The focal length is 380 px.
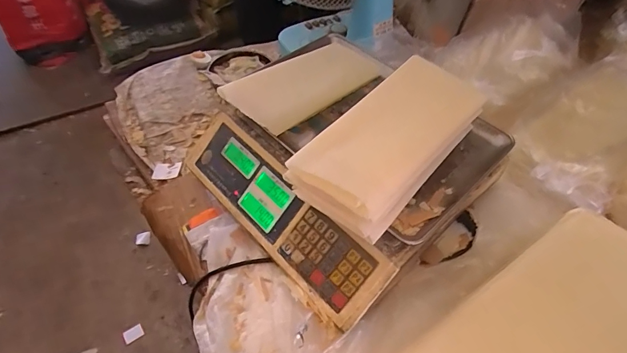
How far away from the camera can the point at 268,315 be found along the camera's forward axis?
44.7cm

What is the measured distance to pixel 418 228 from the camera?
16.25 inches

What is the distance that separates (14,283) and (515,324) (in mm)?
1125

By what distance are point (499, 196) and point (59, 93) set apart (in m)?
1.60

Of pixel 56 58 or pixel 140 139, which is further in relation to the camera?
pixel 56 58

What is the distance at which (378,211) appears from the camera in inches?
14.24

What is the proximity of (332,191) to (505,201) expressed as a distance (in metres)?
0.32

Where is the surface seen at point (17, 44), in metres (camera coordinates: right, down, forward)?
(-1.235, -0.553, 1.601)

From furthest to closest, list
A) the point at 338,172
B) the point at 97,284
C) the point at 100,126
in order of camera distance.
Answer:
the point at 100,126 > the point at 97,284 > the point at 338,172

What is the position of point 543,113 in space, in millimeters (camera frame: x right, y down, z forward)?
(358, -98, 595)

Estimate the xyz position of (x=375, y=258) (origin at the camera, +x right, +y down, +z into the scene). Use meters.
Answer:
(0.067, 0.089, 0.416)

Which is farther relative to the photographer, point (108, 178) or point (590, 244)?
point (108, 178)

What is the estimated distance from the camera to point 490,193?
1.837 feet

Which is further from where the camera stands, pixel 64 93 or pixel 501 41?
pixel 64 93

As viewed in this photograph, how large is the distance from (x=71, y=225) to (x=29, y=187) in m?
0.24

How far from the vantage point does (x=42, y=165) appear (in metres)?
1.26

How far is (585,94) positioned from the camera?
0.63m

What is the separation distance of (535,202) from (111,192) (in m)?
1.09

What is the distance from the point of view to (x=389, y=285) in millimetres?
426

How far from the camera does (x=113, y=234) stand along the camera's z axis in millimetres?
1062

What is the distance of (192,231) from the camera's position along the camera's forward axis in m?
0.54

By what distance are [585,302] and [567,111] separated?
1.006 feet

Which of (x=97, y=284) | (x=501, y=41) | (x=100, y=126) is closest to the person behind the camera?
(x=501, y=41)
